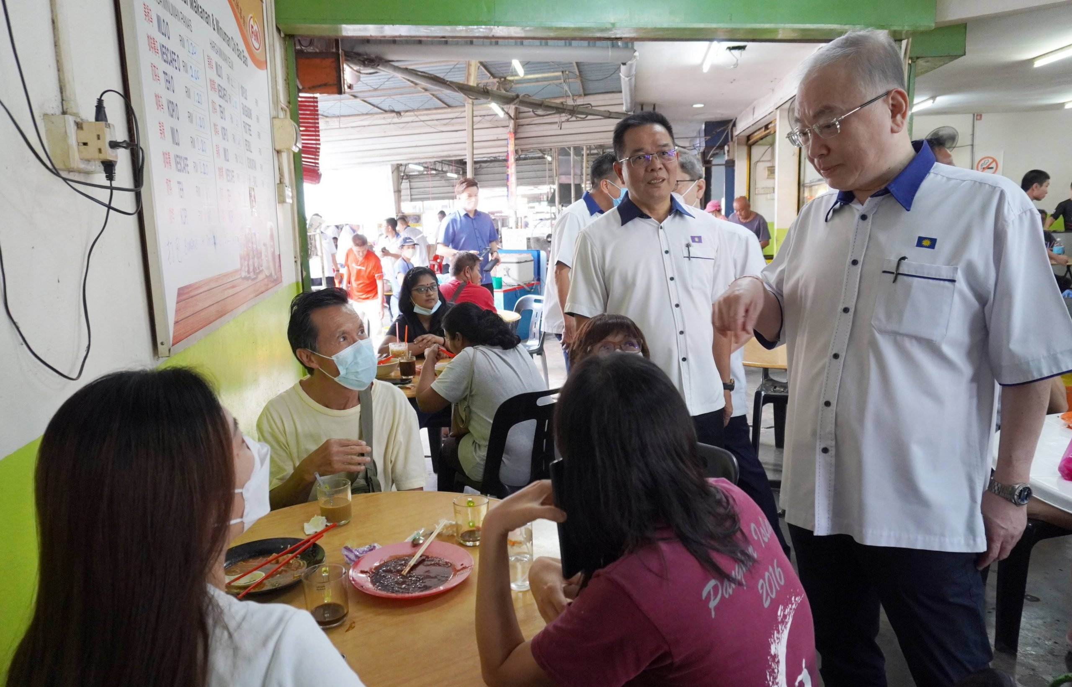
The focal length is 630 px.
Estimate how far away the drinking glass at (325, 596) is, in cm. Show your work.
Edge pixels: (324, 563), (324, 629)
Real size ~ 13.2 cm
Size in the image = 629 - 563 = 66 px
Distance from the camera = focal length * real size / size in the image = 630 * 13.2 / 66 = 126.0 cm
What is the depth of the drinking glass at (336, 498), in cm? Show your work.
Edge pixels: (337, 474), (340, 524)
Real size ~ 13.7 cm
Size in the image = sqrt((340 - 337)**2 + (524 - 474)**2) = 50 px
Distance from the camera = focal length * real size / size in the image = 630 * 13.7 / 50 = 172.6 cm
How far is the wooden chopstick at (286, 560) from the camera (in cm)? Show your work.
Edge pixels: (228, 584), (340, 523)
Real size ~ 30.7 cm
Size in the image = sqrt((340 - 228)**2 + (584 - 523)**2) = 128 px
Distance from the camera = focal length * real size / size in the image = 630 * 30.7 / 128 = 151.1 cm
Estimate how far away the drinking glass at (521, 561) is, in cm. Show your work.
Edge pixels: (520, 526), (520, 591)
Real size ~ 15.0 cm
Size in the image = 591 - 526 = 65 px
Distance from the camera = focal length * real size / size in the image = 630 * 15.0 / 65 = 145.4 cm
